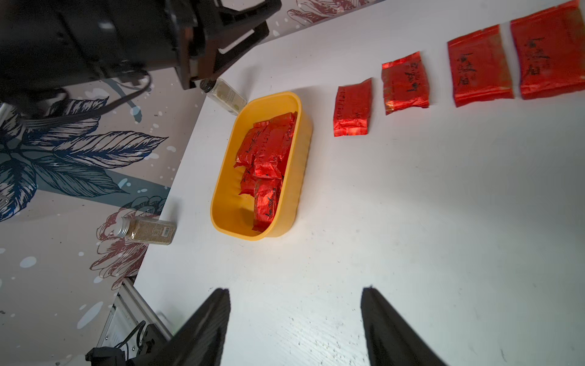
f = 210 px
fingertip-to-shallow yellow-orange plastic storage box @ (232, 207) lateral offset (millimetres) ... 116 left
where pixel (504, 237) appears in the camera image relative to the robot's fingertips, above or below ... above
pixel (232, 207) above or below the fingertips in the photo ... above
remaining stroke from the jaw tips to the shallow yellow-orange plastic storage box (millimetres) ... 261
